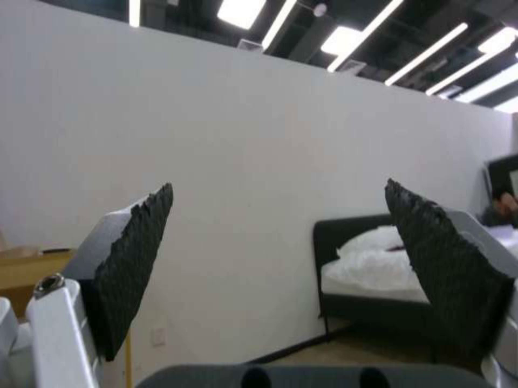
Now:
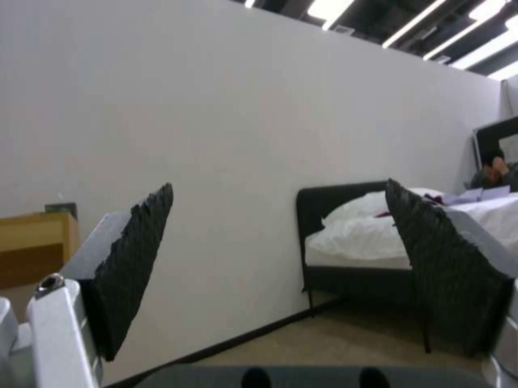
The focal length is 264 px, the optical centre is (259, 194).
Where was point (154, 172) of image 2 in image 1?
[188, 207]
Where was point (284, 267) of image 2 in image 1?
[302, 294]
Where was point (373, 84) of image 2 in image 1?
[384, 122]
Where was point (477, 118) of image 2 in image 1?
[488, 151]
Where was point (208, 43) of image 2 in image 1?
[235, 91]
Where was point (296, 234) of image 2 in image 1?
[312, 263]
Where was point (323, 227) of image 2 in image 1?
[338, 258]
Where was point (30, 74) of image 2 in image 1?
[91, 126]
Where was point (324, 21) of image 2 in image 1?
[334, 57]
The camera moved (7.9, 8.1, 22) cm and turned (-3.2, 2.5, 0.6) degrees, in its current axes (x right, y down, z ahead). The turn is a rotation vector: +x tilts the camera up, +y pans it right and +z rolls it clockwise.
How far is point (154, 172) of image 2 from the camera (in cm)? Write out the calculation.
Match in image 1: (188, 207)
Lens distortion: small
Corrected for the turn = (188, 207) rotated by (3.2, -2.5, -0.6) degrees = (176, 193)
Parallax in x = 176 - 154 = 22 px
Pixels from centre = 176 - 259 = -83 px
Depth = (focal length × move right - pixels from centre × move ahead) / parallax = (264 × 7.9 - (-83) × 22) / 22 = (2085.6 - (-1826)) / 22 = 3911.6 / 22 = 177.8 cm
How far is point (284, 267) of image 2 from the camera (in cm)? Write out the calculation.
Match in image 1: (302, 294)
Lens distortion: small, but non-square pixels can throw off triangulation
Estimated depth ≈ 214.5 cm
